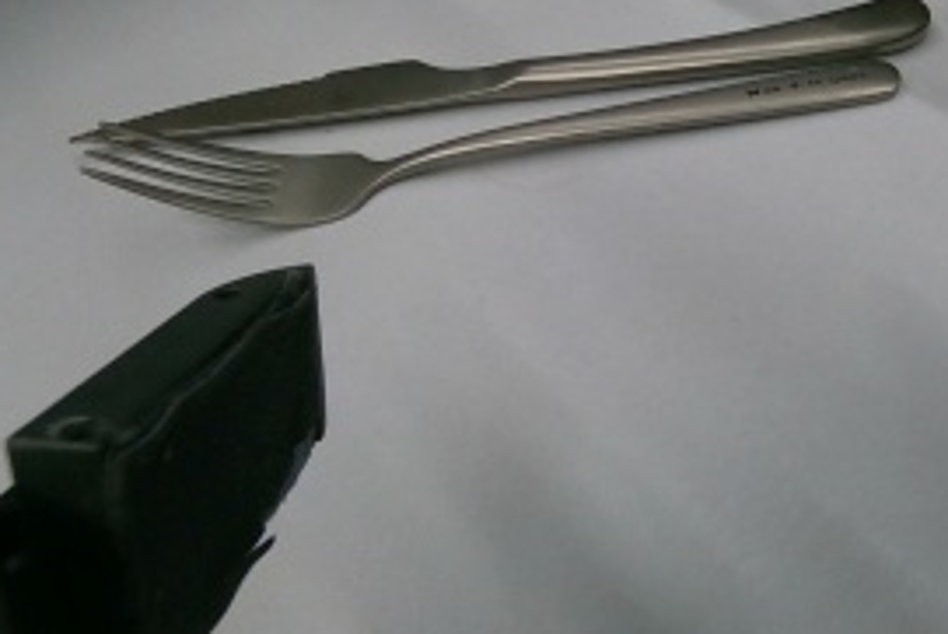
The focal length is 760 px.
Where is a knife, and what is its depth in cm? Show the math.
Location: (872, 29)
Endpoints: (127, 125), (929, 22)
Apparent size = √((929 − 127)² + (125 − 22)²) = 809 px
Physical size ≈ 21.9 cm
Depth = focal length × physical size ÷ apparent size = 760 × 21.9 ÷ 809 = 20.6 cm
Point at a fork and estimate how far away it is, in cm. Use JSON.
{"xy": [253, 187], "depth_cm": 19.4}
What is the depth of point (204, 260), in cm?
18.2
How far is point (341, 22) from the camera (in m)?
0.24
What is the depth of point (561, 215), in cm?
17.5
